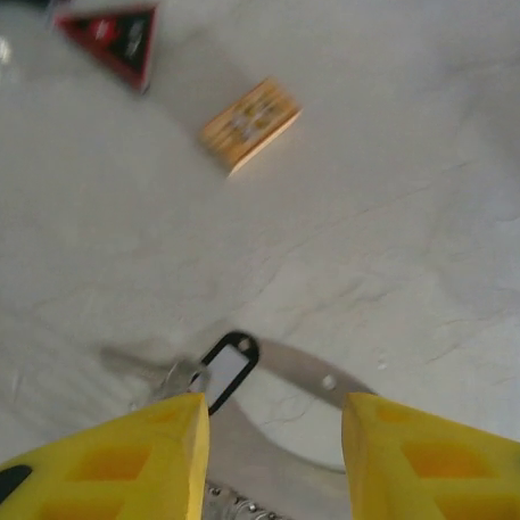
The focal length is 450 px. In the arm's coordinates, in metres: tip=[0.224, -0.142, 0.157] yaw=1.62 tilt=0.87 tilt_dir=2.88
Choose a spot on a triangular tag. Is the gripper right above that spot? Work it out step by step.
Triangular tag: at (116, 35)
Where the gripper would land: (175, 417)
Error right in the picture ≈ -0.050 m
Error up in the picture ≈ 0.199 m
Picture right, in the arm's axes = (cos(yaw), sin(yaw)) = (cos(1.62), sin(1.62)) = (-0.049, 0.999)
Picture up, in the arm's axes = (-sin(yaw), cos(yaw)) = (-0.999, -0.049)
Move = error right · picture right + error up · picture up = -0.050 · (-0.049, 0.999) + 0.199 · (-0.999, -0.049) = (-0.196, -0.060) m
Goal = tip + move = (0.224, -0.142) + (-0.196, -0.060) = (0.028, -0.202) m
Distance to move = √((-0.196)² + (-0.060)²) = 0.205 m
Lined up (within 0.02 m)? 0.205 ≥ 0.02, so no
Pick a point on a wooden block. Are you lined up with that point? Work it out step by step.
Wooden block: at (261, 115)
Where the gripper would land: (175, 417)
Error right in the picture ≈ 0.033 m
Error up in the picture ≈ 0.162 m
Picture right, in the arm's axes = (cos(yaw), sin(yaw)) = (cos(1.62), sin(1.62)) = (-0.049, 0.999)
Picture up, in the arm's axes = (-sin(yaw), cos(yaw)) = (-0.999, -0.049)
Move = error right · picture right + error up · picture up = 0.033 · (-0.049, 0.999) + 0.162 · (-0.999, -0.049) = (-0.163, 0.025) m
Goal = tip + move = (0.224, -0.142) + (-0.163, 0.025) = (0.061, -0.117) m
Distance to move = √((-0.163)² + 0.025²) = 0.165 m
Lined up (within 0.02 m)? 0.165 ≥ 0.02, so no
